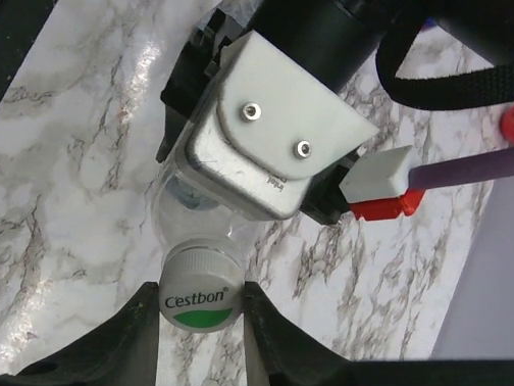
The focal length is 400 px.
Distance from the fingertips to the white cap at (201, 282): 0.5 inches.
